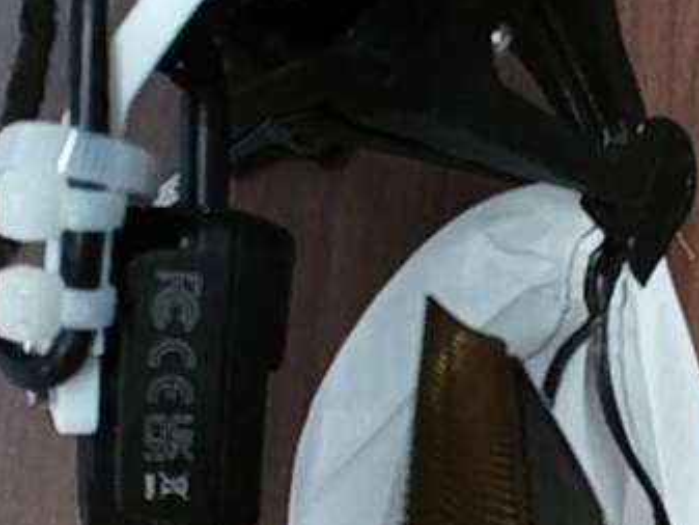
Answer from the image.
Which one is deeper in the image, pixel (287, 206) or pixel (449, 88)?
Pixel (287, 206).
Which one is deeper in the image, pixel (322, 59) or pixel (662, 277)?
Pixel (662, 277).
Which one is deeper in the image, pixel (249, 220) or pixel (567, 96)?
Pixel (567, 96).
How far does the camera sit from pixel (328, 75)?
Approximately 10.1 centimeters.
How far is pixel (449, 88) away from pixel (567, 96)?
Approximately 5.7 centimeters.
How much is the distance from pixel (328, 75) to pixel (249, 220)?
Approximately 2.6 centimeters.
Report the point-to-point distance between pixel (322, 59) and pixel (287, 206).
Approximately 14.2 centimeters.
